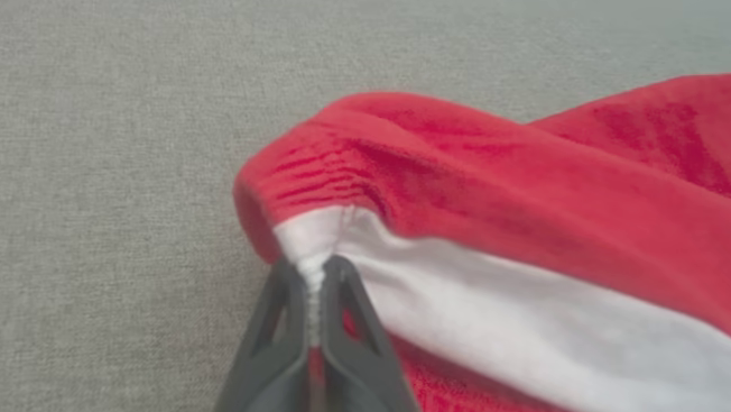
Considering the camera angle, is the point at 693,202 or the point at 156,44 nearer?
the point at 693,202

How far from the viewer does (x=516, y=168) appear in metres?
0.153

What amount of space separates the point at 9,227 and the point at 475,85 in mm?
200

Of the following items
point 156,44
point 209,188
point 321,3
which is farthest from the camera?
point 321,3

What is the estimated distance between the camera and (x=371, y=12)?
0.303m

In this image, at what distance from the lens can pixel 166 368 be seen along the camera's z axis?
140 mm

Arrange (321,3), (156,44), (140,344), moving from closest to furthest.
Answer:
(140,344)
(156,44)
(321,3)

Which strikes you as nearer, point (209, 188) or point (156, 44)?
point (209, 188)

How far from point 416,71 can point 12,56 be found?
0.175m

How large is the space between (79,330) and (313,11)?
20.9cm

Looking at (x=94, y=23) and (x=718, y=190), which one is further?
(x=94, y=23)

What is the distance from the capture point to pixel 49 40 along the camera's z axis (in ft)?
0.741

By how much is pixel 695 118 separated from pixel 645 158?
23mm

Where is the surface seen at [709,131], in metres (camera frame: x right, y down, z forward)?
(0.115, -0.025, 0.192)

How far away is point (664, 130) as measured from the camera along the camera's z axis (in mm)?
194

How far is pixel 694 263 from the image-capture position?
0.155 meters

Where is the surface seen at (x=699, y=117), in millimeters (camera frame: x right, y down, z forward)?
(113, -30, 194)

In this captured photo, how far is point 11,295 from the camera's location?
14.4 centimetres

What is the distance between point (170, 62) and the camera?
230 mm

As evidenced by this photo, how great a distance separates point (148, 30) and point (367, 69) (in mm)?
103

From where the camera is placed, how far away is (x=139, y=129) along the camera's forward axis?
196 millimetres

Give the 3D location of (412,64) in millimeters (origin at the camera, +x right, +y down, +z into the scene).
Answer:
(22, -67, 266)

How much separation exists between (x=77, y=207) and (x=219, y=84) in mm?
82
